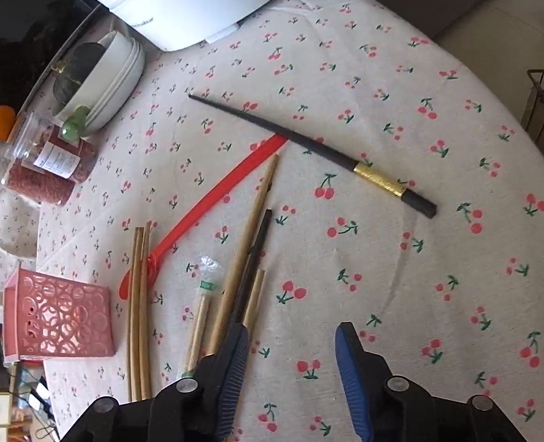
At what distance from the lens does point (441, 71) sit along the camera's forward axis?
0.521ft

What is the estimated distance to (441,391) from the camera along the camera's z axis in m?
0.103

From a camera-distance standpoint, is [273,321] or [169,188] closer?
[273,321]

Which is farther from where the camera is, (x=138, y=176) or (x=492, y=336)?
(x=138, y=176)

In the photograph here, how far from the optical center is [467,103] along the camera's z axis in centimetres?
14.3

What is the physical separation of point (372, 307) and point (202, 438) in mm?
105

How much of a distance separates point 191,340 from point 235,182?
114 mm

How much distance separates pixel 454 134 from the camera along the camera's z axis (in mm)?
142

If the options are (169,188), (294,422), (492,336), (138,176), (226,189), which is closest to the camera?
(492,336)

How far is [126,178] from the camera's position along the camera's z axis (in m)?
0.276

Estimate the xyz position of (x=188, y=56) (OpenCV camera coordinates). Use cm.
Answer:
(-10.6, -20.8, 30.7)

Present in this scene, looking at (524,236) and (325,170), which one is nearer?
(524,236)

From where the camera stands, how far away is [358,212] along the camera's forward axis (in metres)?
0.156

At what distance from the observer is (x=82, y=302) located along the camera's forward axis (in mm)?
208

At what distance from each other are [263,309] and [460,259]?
0.114 metres

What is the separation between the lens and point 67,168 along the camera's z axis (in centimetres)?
29.8

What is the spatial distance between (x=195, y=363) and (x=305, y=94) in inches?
8.12

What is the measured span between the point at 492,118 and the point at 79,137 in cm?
42.9

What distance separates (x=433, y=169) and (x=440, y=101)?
2.11 inches

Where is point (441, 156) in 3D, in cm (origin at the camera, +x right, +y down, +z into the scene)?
(9.6, -4.0, 14.2)

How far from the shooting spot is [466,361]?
10.3cm

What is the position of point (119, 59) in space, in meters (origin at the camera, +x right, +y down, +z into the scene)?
(-0.199, -0.214, 0.292)

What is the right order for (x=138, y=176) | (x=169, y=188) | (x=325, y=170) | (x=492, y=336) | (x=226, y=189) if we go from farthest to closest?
(x=138, y=176) > (x=169, y=188) > (x=226, y=189) > (x=325, y=170) > (x=492, y=336)
